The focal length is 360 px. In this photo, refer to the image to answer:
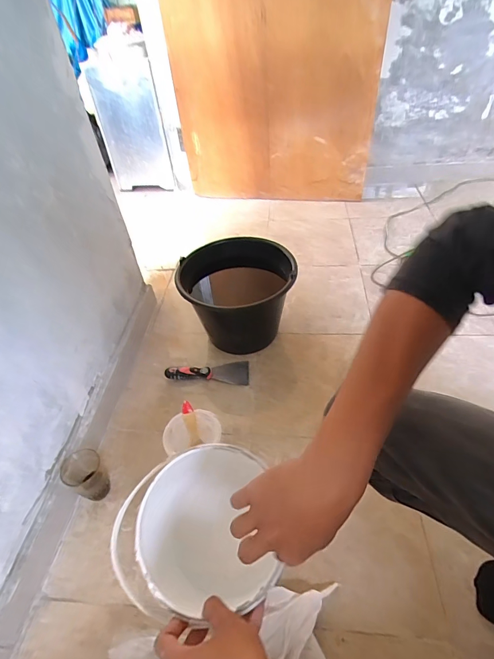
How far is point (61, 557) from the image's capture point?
0.598m

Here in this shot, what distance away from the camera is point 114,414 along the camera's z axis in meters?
0.800

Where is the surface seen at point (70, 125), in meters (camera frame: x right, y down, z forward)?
(-0.326, -0.377, 0.666)

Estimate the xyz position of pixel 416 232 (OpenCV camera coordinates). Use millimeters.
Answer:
(553, -314, 1174)

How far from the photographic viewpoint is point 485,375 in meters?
0.794

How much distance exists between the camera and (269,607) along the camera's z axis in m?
0.498

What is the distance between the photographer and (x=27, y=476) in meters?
0.564

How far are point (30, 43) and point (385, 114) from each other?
1115 millimetres

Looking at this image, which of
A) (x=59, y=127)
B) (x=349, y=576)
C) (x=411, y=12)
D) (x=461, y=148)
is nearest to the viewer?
(x=349, y=576)

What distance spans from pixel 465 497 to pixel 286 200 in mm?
1198

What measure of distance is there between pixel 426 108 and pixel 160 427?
134.1cm

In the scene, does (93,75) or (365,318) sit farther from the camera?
(93,75)

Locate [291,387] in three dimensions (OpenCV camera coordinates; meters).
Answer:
(0.101, 0.131, 0.813)

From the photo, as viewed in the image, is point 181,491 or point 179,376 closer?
point 181,491

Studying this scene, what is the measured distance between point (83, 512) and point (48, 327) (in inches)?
13.22

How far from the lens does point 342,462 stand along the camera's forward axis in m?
0.303

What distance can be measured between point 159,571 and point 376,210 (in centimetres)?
124.0

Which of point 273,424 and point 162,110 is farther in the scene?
point 162,110

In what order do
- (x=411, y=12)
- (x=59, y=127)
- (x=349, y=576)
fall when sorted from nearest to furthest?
(x=349, y=576) < (x=59, y=127) < (x=411, y=12)

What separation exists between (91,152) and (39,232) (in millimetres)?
248

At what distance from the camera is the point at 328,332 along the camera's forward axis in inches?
36.13

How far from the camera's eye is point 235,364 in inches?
34.05

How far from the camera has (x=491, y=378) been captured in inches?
31.03
